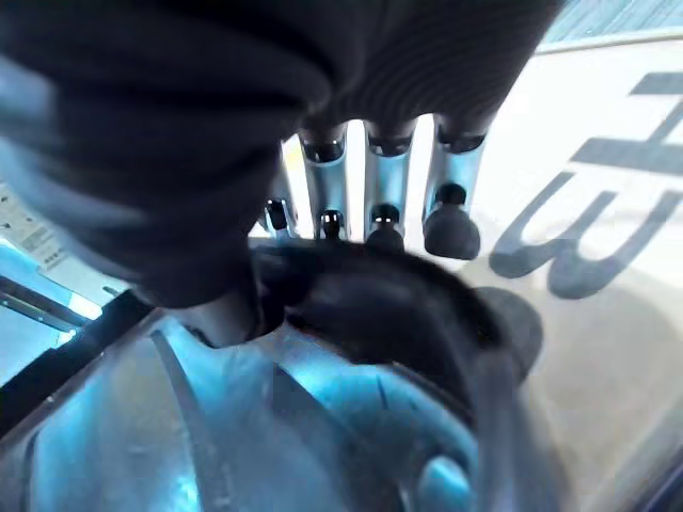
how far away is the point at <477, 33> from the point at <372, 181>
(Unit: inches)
The estimated distance from the point at <477, 33> to the point at <372, 181> is 2.7 inches.
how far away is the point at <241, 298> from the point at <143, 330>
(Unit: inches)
The estimated distance from the point at <241, 298> to the point at <143, 330> is 4.8 inches.
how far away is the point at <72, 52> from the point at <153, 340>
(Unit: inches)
The estimated distance from the point at <72, 52> to the point at <153, 340> is 6.3 inches.
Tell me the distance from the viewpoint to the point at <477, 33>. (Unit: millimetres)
Measured from the camera, the point at <477, 33> is 65 millimetres away.
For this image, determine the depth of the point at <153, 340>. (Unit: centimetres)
The point at <153, 340> appears at a camera distance of 17.5 centimetres.
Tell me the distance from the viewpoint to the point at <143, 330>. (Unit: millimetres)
Along the camera's viewing axis, the point at <143, 330> is 184 millimetres out.
